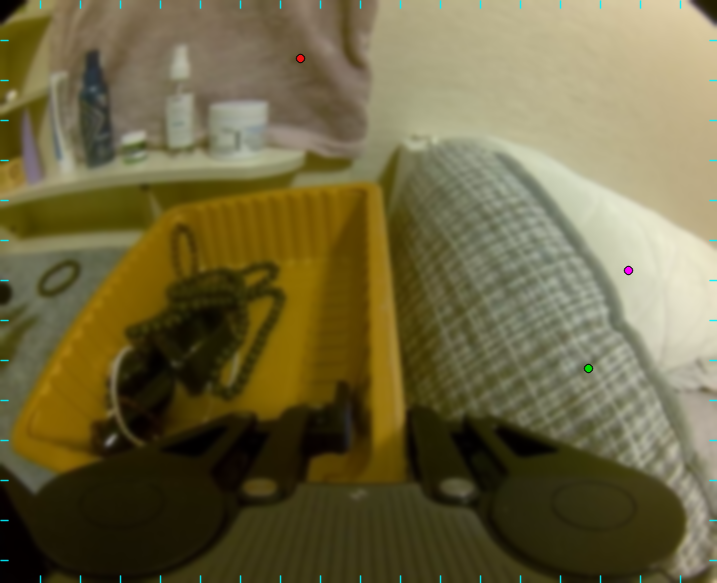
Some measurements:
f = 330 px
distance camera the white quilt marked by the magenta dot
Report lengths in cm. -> 29.1
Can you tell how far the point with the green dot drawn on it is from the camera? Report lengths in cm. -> 13.0
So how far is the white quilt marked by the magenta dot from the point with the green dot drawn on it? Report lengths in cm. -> 27.1
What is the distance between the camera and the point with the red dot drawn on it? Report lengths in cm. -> 26.7
